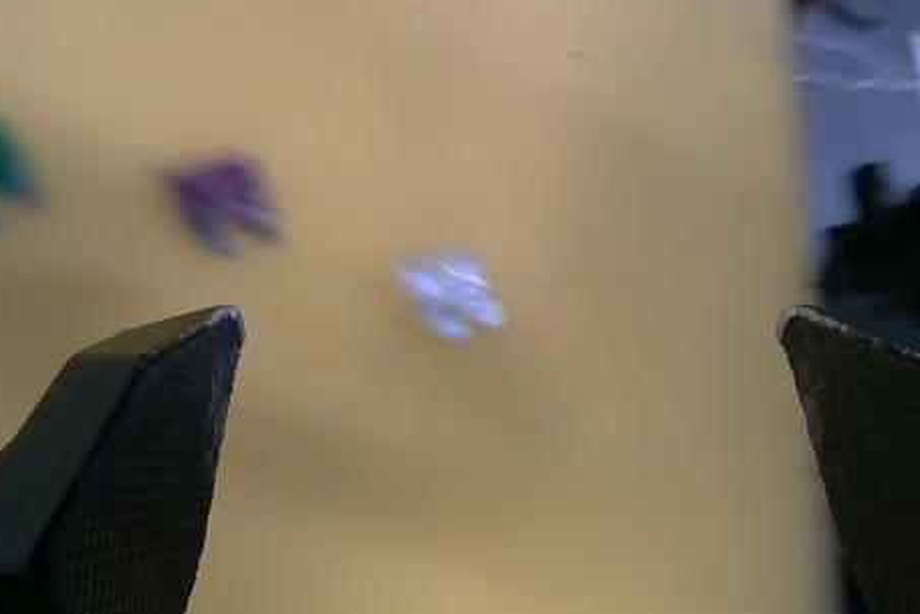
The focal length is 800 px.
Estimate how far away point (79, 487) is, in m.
0.06
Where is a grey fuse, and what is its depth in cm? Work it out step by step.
Location: (448, 295)
Endpoints: (433, 260), (471, 336)
Apparent size = sqrt((471 - 433)^2 + (336 - 260)^2) = 85 px
Actual size ≈ 1.9 cm
Depth = focal length * actual size / apparent size = 800 * 1.9 / 85 = 17.9 cm
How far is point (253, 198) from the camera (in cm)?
16.3
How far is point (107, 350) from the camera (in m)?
0.08
